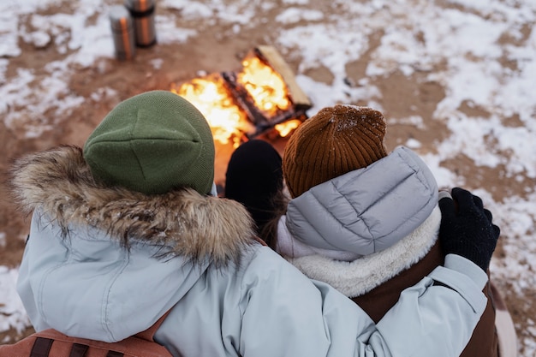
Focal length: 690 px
The thermos flask near column 122, row 32 — depth?
(A) 211 cm (B) 376 cm
A
How about the black glove near column 467, row 228, does it exceed 25 cm across?
(A) No (B) Yes
A
What would you say the width of the thermos flask near column 122, row 32 is?
(A) 7 cm (B) 4 cm
A
